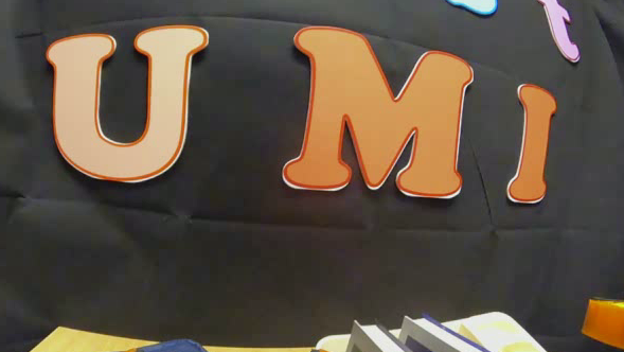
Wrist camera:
1. What distance is the point at (46, 183) from the camera at?
0.47m
2. Which has the lower depth value, the point at (239, 38) or the point at (371, 192)?
The point at (239, 38)
3. Could you estimate how far the point at (286, 85) is from the camera?
0.53m
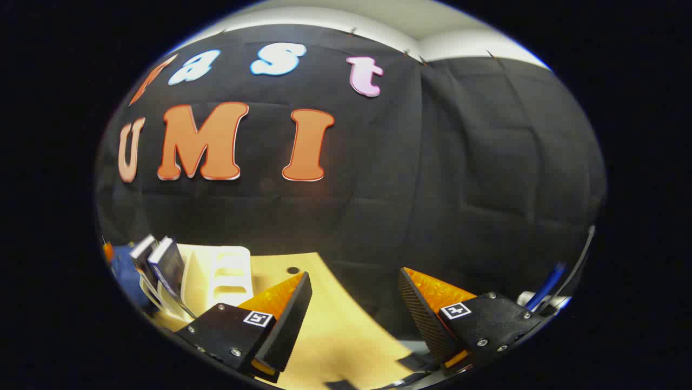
4. What distance is the point at (251, 187) from the camera at?
0.59m
5. Which has the lower depth value, the point at (323, 296) or the point at (326, 149)?
The point at (323, 296)
6. Could you estimate how far the point at (352, 212) is from the camera?
0.80m
